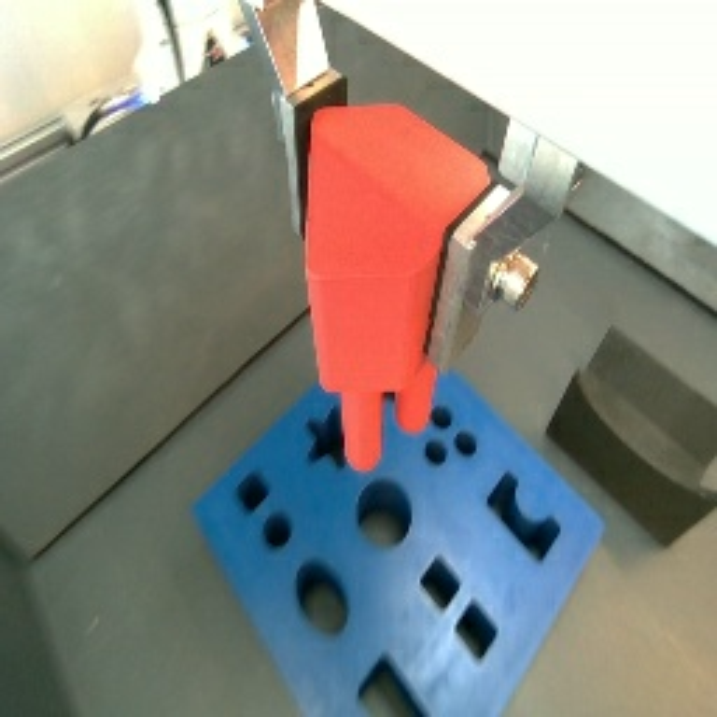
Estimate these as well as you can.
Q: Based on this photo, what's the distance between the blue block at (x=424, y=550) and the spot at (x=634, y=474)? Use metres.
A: 0.185 metres
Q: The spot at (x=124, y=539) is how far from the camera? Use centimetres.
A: 37.7 centimetres
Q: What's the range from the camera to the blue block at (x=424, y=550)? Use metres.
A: 0.319 metres
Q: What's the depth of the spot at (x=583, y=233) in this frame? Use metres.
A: 0.543 metres
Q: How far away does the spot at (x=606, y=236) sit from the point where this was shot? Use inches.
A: 21.1 inches
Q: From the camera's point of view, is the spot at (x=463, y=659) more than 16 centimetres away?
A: yes
